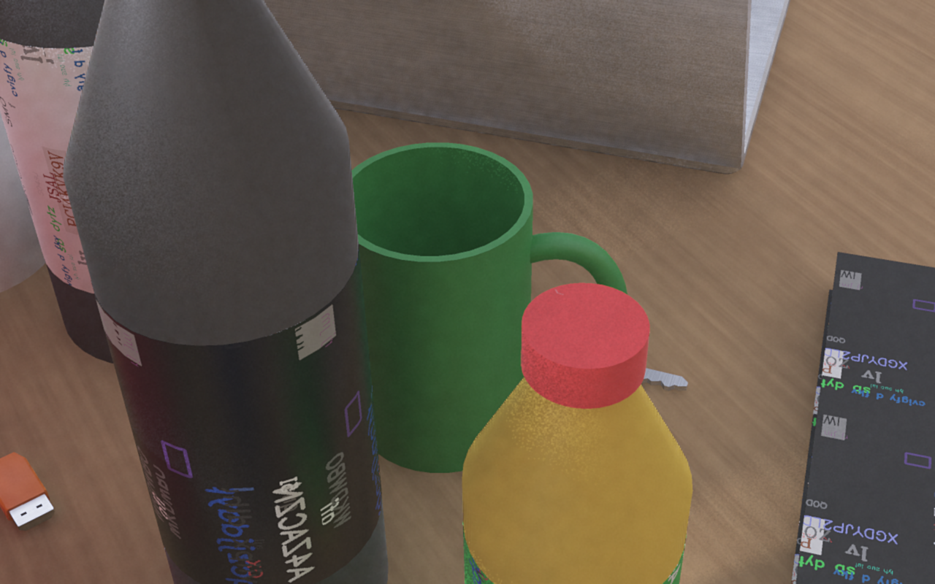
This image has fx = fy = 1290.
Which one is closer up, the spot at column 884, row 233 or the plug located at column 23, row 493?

The closer one is the plug located at column 23, row 493.

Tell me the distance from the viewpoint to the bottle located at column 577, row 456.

Its depth is about 0.307 m.

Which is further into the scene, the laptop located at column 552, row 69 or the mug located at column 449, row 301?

The laptop is deeper.

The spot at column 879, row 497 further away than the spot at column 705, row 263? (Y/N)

N.

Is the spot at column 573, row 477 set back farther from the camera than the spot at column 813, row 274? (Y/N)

N.

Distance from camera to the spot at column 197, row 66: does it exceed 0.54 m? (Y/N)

N.

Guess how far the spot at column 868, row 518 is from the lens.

About 0.454 m.

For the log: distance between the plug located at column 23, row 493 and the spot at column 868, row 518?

Around 0.312 m.

